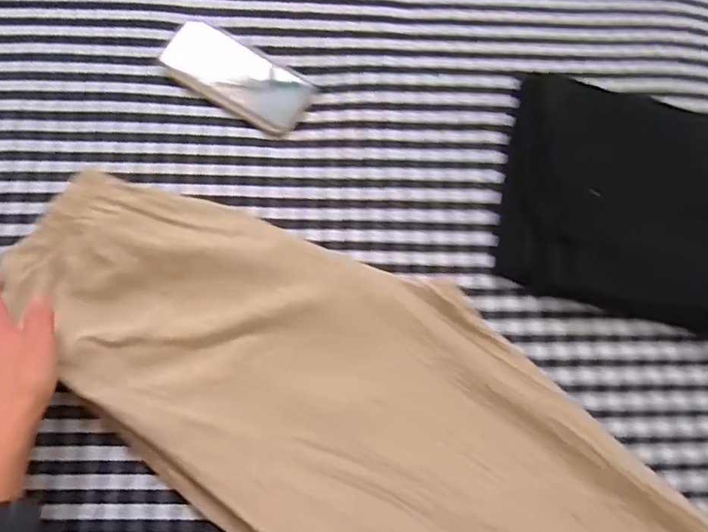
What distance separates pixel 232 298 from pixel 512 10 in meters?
0.479

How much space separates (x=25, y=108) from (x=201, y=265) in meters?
0.283

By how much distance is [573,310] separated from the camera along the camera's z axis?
55.1 centimetres

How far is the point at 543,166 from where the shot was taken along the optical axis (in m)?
0.576

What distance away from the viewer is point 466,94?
629 millimetres

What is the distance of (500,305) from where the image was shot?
0.542m

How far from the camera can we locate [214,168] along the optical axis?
0.579 meters

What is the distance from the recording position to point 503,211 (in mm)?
577

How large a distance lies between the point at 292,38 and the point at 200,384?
1.350 feet

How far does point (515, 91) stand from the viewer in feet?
2.090

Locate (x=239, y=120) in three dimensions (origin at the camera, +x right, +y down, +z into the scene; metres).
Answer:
(-0.128, -0.161, 0.597)

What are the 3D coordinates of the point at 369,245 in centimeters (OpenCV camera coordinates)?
(1.5, -2.1, 56.2)

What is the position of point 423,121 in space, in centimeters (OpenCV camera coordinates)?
(7.6, -16.0, 61.2)

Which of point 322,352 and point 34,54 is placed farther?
point 34,54

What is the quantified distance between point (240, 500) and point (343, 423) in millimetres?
113

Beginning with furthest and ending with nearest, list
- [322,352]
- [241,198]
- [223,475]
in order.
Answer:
1. [241,198]
2. [322,352]
3. [223,475]

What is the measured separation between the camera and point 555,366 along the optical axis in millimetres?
531

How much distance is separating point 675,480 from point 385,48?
53.8cm

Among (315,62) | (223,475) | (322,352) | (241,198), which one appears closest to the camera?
(223,475)

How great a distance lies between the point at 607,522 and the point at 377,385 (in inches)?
9.22

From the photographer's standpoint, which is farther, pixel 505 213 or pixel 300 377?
pixel 505 213

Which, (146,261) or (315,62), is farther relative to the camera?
(315,62)

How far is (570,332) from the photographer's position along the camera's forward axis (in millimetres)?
541
